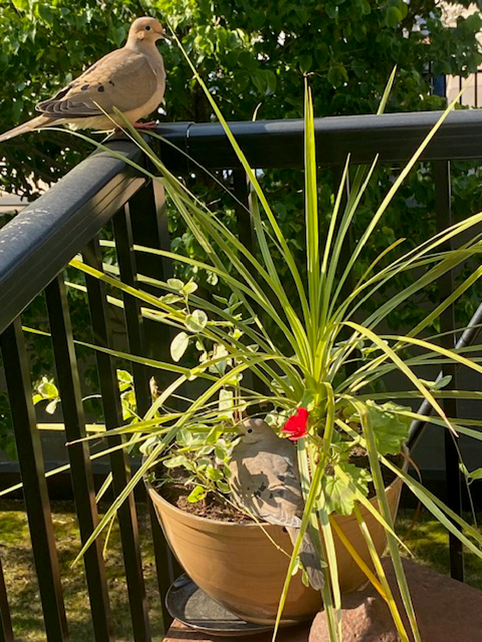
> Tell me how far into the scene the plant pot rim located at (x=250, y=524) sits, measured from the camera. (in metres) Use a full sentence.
Along the camera's viewing axis, the plant pot rim located at (x=250, y=524) is 1.88 m out.
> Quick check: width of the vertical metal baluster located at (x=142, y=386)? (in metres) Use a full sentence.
To fit around the vertical metal baluster located at (x=142, y=386), the fingers should spread 0.02 m.
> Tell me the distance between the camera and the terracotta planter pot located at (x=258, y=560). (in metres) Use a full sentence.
Along the camera's viewing axis, the terracotta planter pot located at (x=258, y=560) is 1.91 m out.
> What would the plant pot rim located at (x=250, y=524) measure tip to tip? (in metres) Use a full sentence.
Judging from the image, the plant pot rim located at (x=250, y=524) is about 0.37 m long.
